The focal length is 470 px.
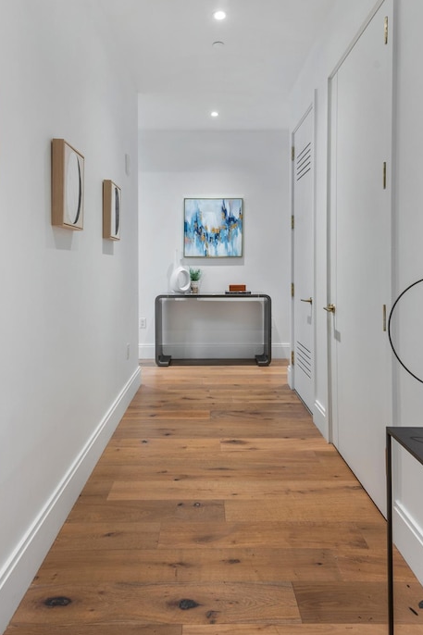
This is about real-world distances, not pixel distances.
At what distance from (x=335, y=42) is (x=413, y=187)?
139cm

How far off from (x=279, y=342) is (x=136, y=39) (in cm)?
355

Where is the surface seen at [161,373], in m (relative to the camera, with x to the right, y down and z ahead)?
(-0.51, 0.56, 4.85)

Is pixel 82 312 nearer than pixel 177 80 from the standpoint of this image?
Yes

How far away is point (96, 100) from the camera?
2.57 meters

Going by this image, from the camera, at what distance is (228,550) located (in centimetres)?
186

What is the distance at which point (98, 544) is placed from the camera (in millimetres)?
1911

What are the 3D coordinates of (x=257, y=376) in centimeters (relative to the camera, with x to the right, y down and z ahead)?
(46, 57, 470)

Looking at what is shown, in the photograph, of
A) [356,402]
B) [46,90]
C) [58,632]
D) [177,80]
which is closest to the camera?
[58,632]

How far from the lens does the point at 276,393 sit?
4.05 metres

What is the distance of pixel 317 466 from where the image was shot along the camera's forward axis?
2.60 meters

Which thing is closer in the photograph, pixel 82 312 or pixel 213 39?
pixel 82 312

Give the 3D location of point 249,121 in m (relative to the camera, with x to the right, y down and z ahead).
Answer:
(0.40, -2.07, 4.88)

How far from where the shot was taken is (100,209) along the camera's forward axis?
273cm

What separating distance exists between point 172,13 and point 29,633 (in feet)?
9.70

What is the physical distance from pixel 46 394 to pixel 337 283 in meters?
1.63

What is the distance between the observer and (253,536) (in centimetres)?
195

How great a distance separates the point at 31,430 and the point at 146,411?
189cm

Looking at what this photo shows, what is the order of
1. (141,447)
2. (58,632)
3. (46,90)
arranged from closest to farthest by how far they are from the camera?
(58,632)
(46,90)
(141,447)

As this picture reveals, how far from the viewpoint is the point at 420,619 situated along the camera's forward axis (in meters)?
1.50

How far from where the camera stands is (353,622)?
58.6 inches

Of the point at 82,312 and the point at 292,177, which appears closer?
the point at 82,312

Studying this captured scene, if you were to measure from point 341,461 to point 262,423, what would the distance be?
0.75 metres
